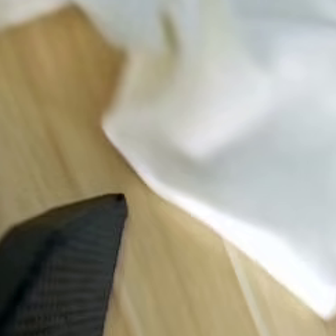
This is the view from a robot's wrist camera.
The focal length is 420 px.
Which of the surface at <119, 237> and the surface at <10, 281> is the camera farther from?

surface at <119, 237>

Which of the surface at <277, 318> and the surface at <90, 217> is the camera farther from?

surface at <277, 318>

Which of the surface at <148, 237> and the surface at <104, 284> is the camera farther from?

surface at <148, 237>

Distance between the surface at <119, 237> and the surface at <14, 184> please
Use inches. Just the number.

1.3

